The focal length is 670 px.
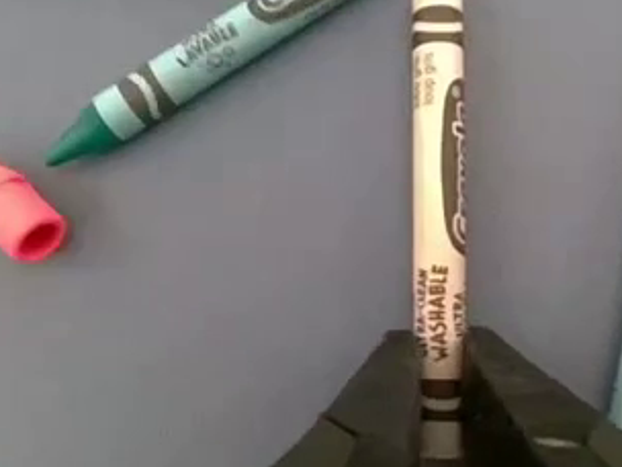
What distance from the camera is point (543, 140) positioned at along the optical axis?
104mm

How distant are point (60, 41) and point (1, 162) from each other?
23 mm

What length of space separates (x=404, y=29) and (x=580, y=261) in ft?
0.155

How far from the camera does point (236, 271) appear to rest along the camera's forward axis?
4.32 inches

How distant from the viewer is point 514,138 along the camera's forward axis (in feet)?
0.343

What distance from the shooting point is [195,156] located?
113 millimetres

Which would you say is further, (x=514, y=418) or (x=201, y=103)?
(x=201, y=103)

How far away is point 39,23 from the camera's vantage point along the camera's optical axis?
0.397ft

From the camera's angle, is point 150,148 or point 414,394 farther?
point 150,148

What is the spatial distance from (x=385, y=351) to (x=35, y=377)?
0.191 feet

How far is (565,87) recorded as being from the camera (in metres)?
0.104

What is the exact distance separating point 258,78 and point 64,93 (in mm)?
33

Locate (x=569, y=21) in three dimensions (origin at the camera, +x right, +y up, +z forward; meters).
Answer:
(0.042, 0.034, 0.105)

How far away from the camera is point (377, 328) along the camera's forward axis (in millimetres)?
104

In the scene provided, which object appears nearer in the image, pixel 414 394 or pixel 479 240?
pixel 414 394

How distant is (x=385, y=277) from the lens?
4.15 inches

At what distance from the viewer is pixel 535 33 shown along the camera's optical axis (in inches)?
4.18

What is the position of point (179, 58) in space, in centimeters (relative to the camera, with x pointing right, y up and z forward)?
(-2.1, 2.8, 11.2)

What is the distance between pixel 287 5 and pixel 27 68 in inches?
1.81

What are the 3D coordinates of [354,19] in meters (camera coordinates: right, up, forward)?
(0.008, 0.035, 0.112)

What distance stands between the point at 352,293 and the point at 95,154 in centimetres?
4.9
